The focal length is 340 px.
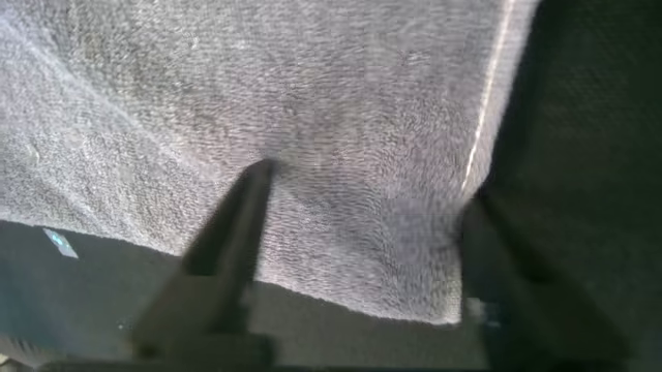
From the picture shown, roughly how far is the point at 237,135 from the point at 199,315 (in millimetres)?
76

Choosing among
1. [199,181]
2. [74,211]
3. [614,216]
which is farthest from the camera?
[74,211]

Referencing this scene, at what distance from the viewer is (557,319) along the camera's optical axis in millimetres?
72

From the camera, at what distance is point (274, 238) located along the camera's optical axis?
151mm

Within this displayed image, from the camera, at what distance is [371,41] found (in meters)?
0.097

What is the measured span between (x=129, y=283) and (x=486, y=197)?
0.836 feet

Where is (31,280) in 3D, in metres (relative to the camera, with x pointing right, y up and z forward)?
(-0.279, -0.085, 0.312)

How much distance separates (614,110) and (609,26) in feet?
0.077

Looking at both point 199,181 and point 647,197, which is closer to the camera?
point 647,197

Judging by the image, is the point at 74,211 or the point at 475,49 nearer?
the point at 475,49

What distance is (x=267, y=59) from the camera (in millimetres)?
109

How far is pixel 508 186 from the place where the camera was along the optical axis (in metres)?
0.118

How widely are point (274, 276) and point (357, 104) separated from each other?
96mm

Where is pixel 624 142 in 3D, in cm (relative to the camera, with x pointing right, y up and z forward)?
(8.9, 1.4, 9.9)

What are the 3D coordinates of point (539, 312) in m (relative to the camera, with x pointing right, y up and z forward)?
(0.047, -0.027, 0.074)

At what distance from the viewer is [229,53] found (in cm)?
11.2

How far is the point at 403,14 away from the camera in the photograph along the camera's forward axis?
0.092 metres

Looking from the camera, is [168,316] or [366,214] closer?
[168,316]

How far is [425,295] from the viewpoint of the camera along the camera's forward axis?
141 millimetres

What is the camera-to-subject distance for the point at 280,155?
0.128 metres

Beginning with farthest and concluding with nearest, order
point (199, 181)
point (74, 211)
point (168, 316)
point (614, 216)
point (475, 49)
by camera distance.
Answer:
point (74, 211)
point (199, 181)
point (614, 216)
point (475, 49)
point (168, 316)

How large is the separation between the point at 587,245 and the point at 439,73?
0.085m

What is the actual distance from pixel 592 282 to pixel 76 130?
231 mm
